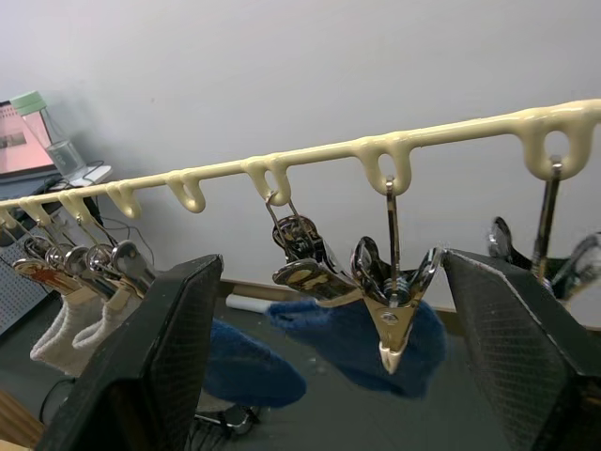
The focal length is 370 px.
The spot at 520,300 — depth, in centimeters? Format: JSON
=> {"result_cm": 7.1}
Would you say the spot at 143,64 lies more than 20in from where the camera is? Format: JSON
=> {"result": true}
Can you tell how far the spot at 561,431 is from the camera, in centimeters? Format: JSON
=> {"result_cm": 6.1}
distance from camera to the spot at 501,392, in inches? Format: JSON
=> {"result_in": 3.0}
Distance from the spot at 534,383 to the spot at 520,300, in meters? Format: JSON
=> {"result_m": 0.015}
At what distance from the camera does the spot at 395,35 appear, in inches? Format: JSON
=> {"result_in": 25.6}
